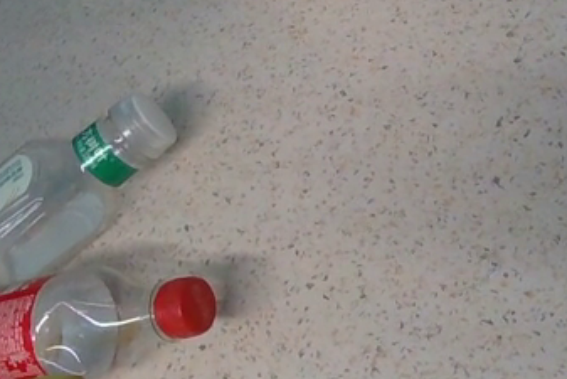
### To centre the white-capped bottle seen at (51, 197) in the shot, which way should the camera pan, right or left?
left

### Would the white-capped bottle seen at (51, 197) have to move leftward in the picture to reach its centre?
no

